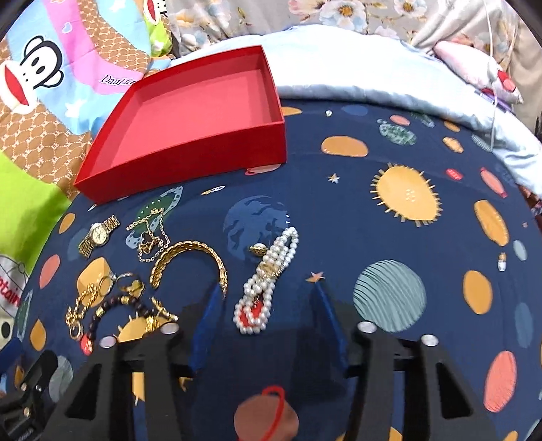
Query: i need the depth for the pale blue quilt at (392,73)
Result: 34.9 centimetres
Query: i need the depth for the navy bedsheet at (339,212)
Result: 16.2 centimetres
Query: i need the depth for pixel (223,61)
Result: 29.5 centimetres
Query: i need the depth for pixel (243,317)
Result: 12.1 centimetres
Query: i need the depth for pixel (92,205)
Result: 21.7 centimetres
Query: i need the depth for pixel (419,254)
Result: 13.1 centimetres
